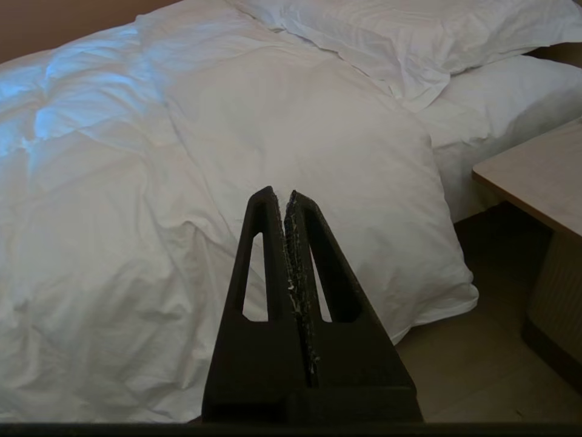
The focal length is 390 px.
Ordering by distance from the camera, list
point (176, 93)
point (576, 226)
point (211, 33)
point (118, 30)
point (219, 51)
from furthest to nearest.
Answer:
point (118, 30) > point (211, 33) > point (219, 51) > point (176, 93) > point (576, 226)

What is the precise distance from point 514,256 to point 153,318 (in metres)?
1.053

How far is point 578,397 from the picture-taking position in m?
0.930

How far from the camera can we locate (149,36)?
1.494 metres

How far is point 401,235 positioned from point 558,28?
64.9cm

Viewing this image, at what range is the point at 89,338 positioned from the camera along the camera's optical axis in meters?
0.651

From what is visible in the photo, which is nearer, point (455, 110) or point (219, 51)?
point (455, 110)

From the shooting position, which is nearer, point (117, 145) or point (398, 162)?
point (398, 162)

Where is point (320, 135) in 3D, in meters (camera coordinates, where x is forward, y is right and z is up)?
(0.704, 0.050, 0.148)

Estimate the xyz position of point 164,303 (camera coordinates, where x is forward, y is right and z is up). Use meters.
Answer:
(0.667, -0.222, -0.148)

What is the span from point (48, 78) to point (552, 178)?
1.623 meters

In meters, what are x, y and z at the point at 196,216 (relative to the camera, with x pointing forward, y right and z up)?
(0.669, -0.165, 0.004)

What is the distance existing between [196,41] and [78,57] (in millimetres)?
665

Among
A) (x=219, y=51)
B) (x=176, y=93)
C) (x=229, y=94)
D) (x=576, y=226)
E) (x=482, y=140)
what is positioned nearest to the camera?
(x=576, y=226)

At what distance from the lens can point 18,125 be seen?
1109 millimetres

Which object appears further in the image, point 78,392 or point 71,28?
point 71,28

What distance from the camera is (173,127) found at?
89.1 centimetres

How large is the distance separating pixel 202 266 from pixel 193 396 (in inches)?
10.46

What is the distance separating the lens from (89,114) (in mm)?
1068

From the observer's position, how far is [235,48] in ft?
3.486

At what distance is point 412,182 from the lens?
2.300 feet

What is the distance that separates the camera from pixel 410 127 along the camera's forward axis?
71.2 centimetres

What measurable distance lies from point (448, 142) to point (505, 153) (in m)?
0.113
